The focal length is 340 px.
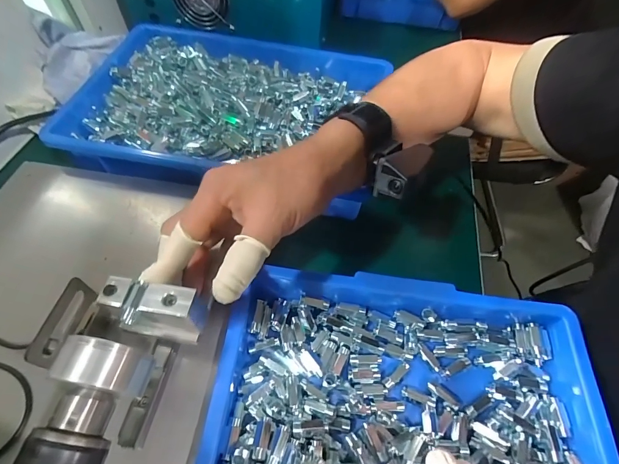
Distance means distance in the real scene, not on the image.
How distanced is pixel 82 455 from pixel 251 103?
1.196ft

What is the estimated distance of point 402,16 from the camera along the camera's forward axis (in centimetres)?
61.3

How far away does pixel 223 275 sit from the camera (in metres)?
0.218

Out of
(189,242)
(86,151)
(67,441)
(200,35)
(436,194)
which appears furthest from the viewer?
(200,35)

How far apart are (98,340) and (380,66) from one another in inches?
17.58

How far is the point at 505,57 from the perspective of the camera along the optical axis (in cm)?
32.6

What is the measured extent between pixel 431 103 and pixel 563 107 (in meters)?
0.102

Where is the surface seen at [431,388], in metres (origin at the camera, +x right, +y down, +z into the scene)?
(0.103, 0.132, 0.290)

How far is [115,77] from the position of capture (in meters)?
0.431

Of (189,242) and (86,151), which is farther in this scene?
(86,151)

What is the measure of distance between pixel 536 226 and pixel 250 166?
57.30 inches

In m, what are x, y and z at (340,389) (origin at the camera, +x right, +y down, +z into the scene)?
(0.026, 0.132, 0.289)

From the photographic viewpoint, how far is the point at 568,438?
0.264 metres

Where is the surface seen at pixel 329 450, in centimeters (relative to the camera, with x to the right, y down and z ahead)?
(1.5, 16.5, 25.9)

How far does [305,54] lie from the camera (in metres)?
0.470

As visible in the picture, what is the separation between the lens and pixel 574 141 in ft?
0.907

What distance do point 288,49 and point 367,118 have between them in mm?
270

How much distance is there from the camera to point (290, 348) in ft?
0.990

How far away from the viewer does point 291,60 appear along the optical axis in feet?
1.560

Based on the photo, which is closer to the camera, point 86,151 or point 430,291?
point 430,291

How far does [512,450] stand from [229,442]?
0.213m

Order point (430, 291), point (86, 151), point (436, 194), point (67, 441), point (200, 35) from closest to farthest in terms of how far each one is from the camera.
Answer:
point (67, 441)
point (430, 291)
point (86, 151)
point (436, 194)
point (200, 35)

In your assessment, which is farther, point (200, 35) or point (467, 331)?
point (200, 35)
